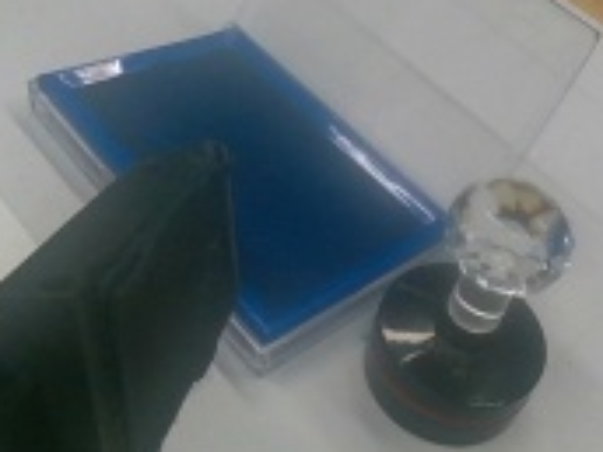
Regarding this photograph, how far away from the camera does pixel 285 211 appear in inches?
10.21

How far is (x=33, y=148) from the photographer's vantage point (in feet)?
0.925

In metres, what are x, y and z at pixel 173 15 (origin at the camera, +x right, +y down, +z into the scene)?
(-0.056, -0.095, 0.352)

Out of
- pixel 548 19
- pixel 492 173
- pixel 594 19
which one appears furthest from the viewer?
pixel 594 19

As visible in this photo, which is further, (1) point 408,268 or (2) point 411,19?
(2) point 411,19

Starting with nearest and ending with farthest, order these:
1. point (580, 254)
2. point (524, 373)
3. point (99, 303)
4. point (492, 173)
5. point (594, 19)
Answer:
point (99, 303) → point (524, 373) → point (492, 173) → point (580, 254) → point (594, 19)

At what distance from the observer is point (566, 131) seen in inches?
13.54

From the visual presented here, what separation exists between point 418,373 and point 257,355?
1.79 inches

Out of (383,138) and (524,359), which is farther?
(383,138)

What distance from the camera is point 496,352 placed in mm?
215

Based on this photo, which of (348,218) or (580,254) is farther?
(580,254)

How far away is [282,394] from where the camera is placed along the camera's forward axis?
0.229m

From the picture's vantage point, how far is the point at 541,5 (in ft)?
0.792

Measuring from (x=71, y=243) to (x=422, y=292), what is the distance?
0.540 ft

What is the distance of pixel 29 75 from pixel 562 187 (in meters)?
0.216

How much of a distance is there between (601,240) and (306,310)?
0.444ft

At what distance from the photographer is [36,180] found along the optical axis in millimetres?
272

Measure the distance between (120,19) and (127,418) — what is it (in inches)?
11.68

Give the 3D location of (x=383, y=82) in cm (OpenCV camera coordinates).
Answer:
(3.2, -5.5, 28.8)

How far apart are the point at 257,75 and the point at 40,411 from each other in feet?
0.816

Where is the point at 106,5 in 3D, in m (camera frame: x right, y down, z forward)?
(-0.083, -0.097, 0.348)

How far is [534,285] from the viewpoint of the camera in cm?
18.8

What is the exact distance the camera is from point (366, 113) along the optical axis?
0.965ft
